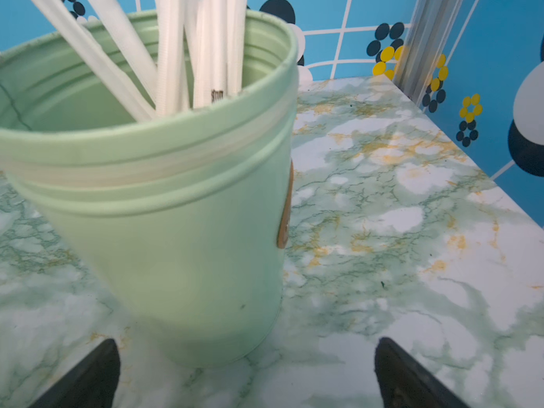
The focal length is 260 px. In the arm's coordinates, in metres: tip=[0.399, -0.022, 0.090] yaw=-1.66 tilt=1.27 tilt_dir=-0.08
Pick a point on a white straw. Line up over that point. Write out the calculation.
White straw: at (132, 105)
Going straight down, the gripper lands at: (246, 405)
Offset right in the picture ≈ -0.044 m
Offset up in the picture ≈ 0.071 m
Picture right, in the arm's axes = (cos(yaw), sin(yaw)) = (cos(-1.66), sin(-1.66)) = (-0.089, -0.996)
Picture up, in the arm's axes = (-sin(yaw), cos(yaw)) = (0.996, -0.089)
Move = offset right * picture right + offset up * picture up = -0.044 * (-0.089, -0.996) + 0.071 * (0.996, -0.089) = (0.075, 0.038) m
New position = tip + move = (0.399, -0.022) + (0.075, 0.038) = (0.474, 0.016) m
Length of the move = sqrt(0.075^2 + 0.038^2) = 0.084 m
Lined up to begin with (within 0.02 m)? 0.084 >= 0.02, so no
